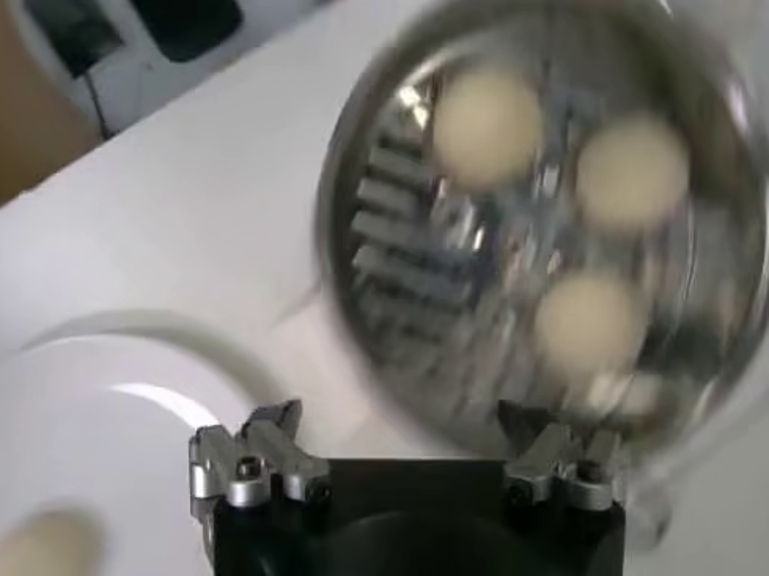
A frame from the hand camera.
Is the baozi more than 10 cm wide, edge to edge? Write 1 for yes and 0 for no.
0

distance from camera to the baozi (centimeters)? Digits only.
34.7

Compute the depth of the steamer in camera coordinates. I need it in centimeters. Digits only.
35.0

